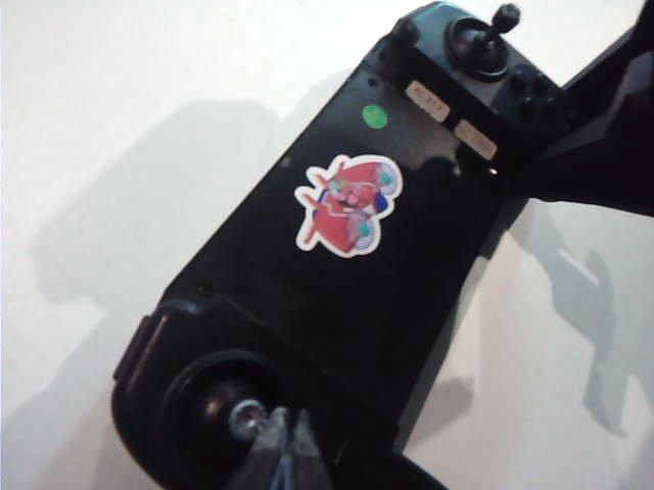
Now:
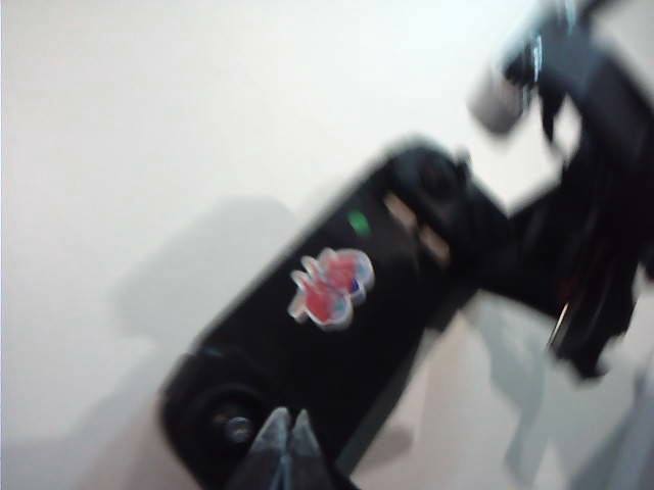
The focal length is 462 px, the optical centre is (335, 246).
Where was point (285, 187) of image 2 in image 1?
[268, 86]
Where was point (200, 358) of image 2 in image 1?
[176, 319]
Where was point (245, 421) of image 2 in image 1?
[257, 405]
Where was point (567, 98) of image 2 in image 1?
moved
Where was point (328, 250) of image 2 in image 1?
[341, 158]
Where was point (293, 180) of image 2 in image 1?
[278, 76]
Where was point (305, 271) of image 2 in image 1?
[313, 186]
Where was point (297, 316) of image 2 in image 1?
[310, 249]
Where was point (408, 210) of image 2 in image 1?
[437, 101]
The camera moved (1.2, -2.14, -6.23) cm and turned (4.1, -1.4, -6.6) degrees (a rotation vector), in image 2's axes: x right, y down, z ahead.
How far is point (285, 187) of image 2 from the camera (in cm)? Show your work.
In image 1: (268, 86)
Lens distortion: small
Corrected for the turn = (268, 86) rotated by (-4.1, 1.4, 6.6) degrees = (297, 117)
Parallax in y = 117 - 187 = -70 px
Pixels from centre = 117 - 246 = -129 px
Depth = (focal length * move down - pixels from centre * move ahead) / parallax = (462 * (-2.14) - (-129) * (-6.23)) / (-70) = (-988.68 - 803.67) / (-70) = -1792.35 / (-70) = 25.6 cm
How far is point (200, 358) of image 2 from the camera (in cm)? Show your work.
In image 1: (176, 319)
Lens distortion: small
Corrected for the turn = (176, 319) rotated by (-4.1, 1.4, 6.6) degrees = (177, 334)
Parallax in y = 334 - 358 = -24 px
Pixels from centre = 334 - 246 = 88 px
Depth = (focal length * move down - pixels from centre * move ahead) / parallax = (462 * (-2.14) - 88 * (-6.23)) / (-24) = (-988.68 - (-548.24)) / (-24) = -440.44 / (-24) = 18.4 cm
